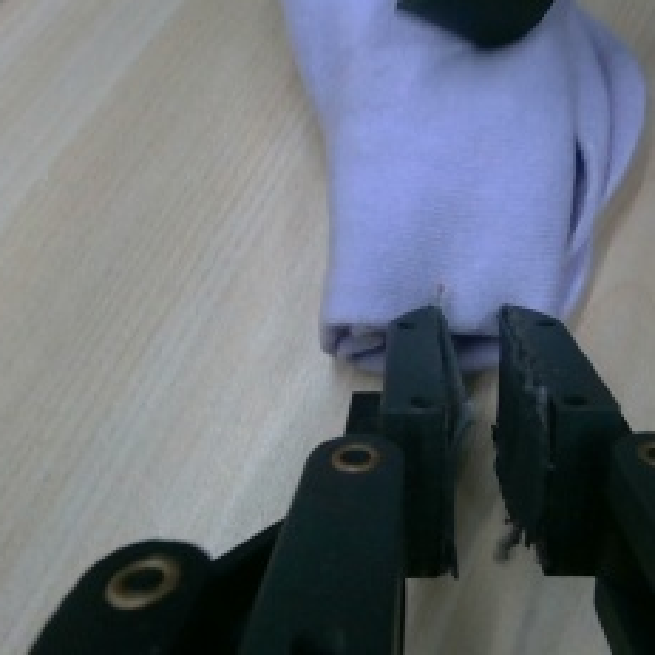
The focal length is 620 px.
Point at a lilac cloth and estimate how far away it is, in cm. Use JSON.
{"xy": [483, 137], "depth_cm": 11.3}
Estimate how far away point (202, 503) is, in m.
0.11
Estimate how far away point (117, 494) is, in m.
0.11
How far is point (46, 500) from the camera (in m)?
0.11
